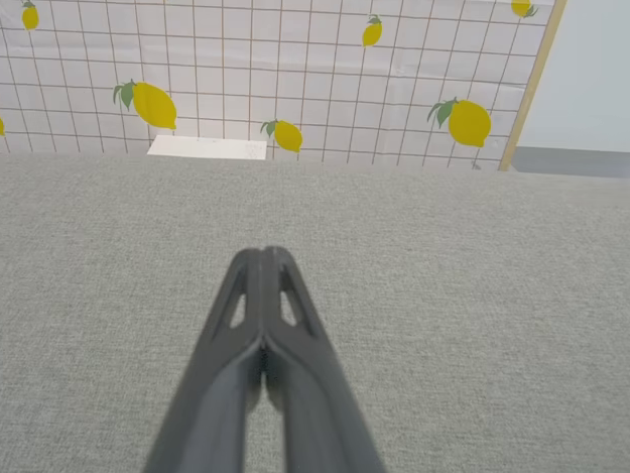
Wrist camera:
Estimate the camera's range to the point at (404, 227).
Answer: About 36.5 cm.
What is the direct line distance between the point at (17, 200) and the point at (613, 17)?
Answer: About 114.3 cm.
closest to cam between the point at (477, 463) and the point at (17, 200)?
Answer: The point at (477, 463).
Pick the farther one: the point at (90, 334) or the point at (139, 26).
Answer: The point at (139, 26).
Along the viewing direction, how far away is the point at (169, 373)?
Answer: About 24.2 cm.
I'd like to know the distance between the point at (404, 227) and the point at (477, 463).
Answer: About 17.6 cm.
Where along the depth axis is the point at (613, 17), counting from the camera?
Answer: About 104.1 cm.
